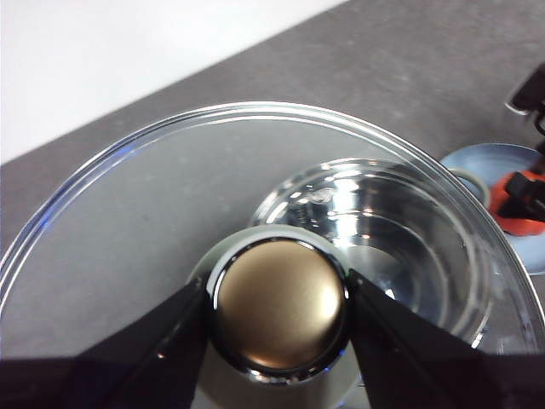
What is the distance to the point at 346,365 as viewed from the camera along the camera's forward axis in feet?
0.396

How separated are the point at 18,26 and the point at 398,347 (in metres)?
0.733

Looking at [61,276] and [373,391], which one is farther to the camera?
[61,276]

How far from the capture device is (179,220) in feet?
1.964

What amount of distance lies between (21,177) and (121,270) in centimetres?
32.2

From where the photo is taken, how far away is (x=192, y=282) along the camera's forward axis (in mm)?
119

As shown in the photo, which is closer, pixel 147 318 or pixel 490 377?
pixel 490 377

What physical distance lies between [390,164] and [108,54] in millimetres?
660

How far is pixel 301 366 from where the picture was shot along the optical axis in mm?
103

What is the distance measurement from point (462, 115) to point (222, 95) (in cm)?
43.2

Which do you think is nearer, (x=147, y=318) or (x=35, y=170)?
(x=147, y=318)

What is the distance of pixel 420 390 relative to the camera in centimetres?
7.6

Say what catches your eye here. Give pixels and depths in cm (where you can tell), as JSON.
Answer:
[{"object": "lid", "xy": [129, 221], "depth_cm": 61.4}, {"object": "steamer", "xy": [375, 231]}, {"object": "pumpkin", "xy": [521, 226], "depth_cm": 46.0}, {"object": "plate", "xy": [477, 166], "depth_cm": 55.8}]

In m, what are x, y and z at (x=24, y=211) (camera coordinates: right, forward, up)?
(-0.438, 0.669, -0.012)

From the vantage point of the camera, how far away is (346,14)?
32.84 inches

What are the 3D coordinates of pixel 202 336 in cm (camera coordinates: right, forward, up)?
(-2.2, 11.1, -3.8)

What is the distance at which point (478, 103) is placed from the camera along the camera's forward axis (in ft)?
2.079

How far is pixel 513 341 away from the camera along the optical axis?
6.55 inches
